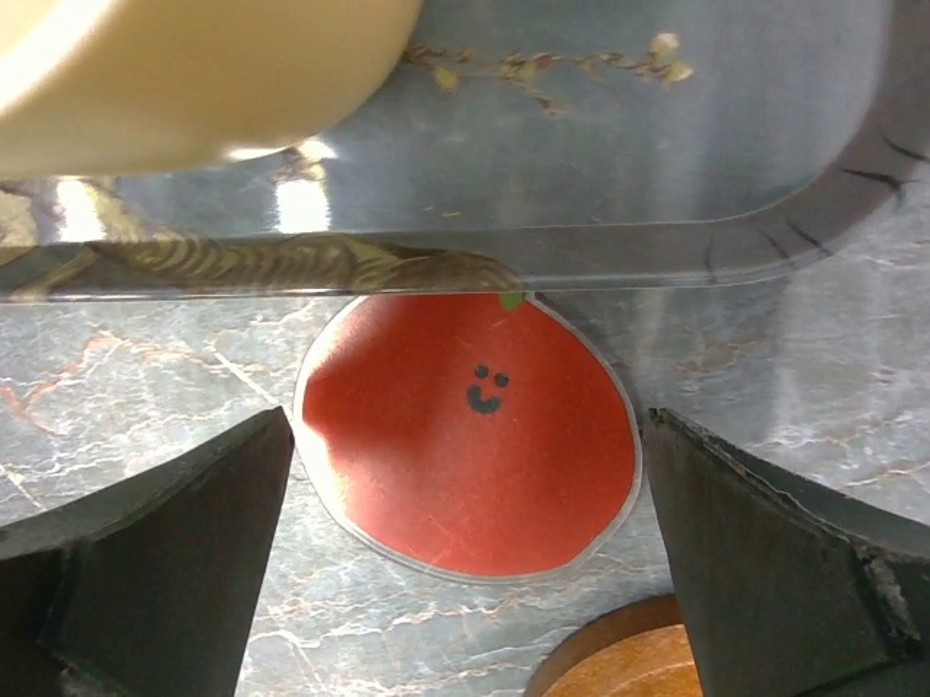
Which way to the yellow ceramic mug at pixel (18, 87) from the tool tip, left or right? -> Left
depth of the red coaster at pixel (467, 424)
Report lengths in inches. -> 6 in
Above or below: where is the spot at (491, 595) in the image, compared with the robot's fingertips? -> Below
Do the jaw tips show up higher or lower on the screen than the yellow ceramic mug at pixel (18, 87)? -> Lower
